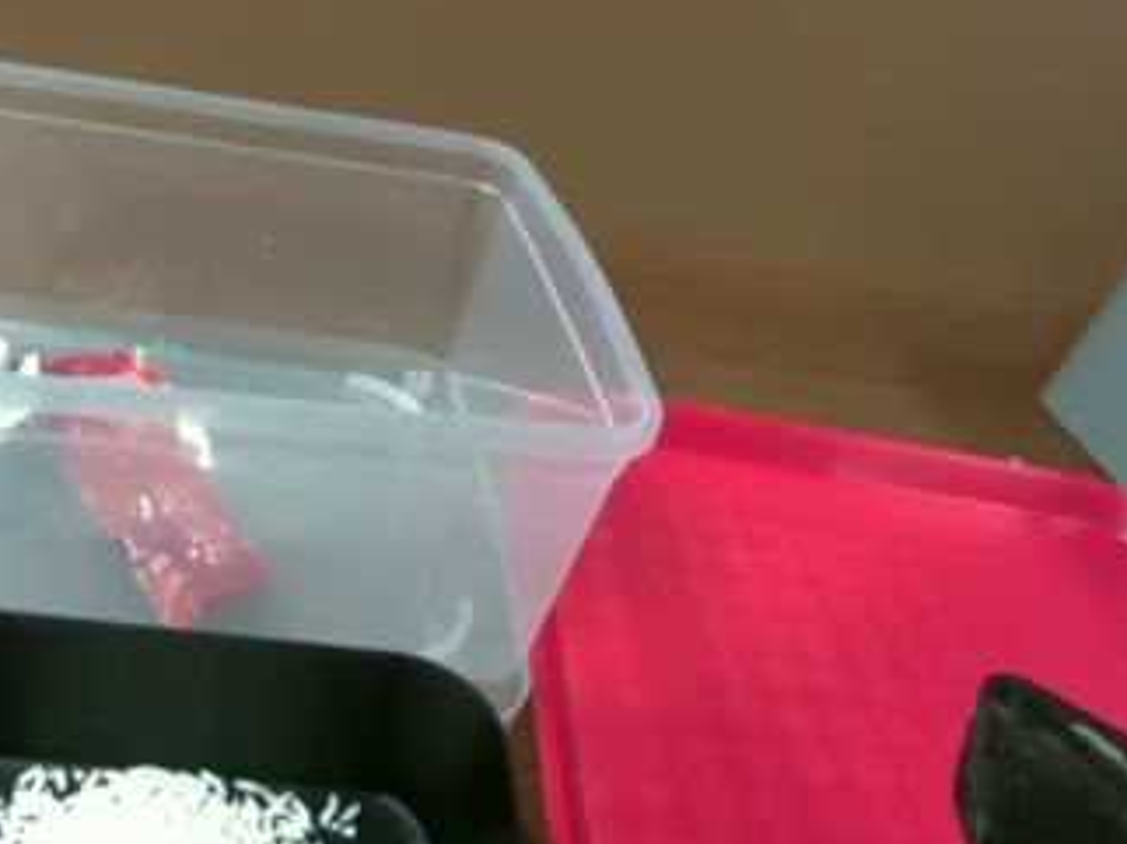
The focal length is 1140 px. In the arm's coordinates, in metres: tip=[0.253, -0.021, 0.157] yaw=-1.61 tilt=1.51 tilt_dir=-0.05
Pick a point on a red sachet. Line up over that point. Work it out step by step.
Red sachet: pixel (131, 464)
Spot straight below the gripper: below the image
Offset right in the image ~ -0.046 m
Offset up in the image ~ 0.138 m
Image right, in the arm's axes = (cos(yaw), sin(yaw)) = (cos(-1.61), sin(-1.61)) = (-0.039, -0.999)
Image up, in the arm's axes = (-sin(yaw), cos(yaw)) = (0.999, -0.039)
Move = offset right * image right + offset up * image up = -0.046 * (-0.039, -0.999) + 0.138 * (0.999, -0.039) = (0.140, 0.041) m
New position = tip + move = (0.253, -0.021) + (0.140, 0.041) = (0.393, 0.020) m
Length of the move = sqrt(0.140**2 + 0.041**2) = 0.146 m
Lined up before the move (within 0.02 m)? 0.146 >= 0.02, so no
